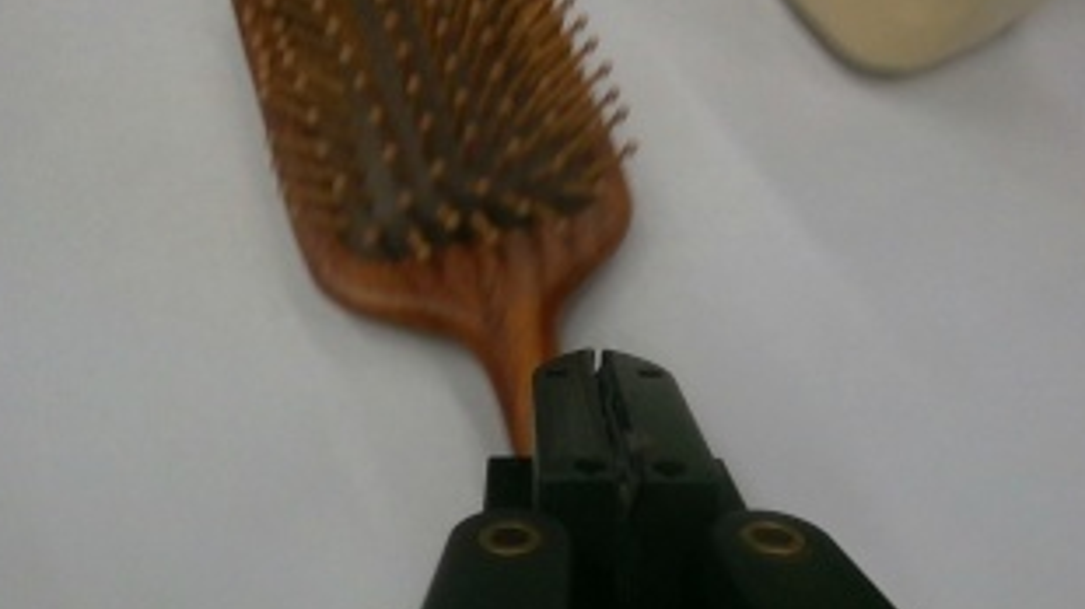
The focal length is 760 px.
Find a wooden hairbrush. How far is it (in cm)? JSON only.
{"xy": [435, 103], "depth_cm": 18.1}
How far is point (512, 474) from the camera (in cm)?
9.2
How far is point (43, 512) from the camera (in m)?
0.162
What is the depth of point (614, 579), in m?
0.079
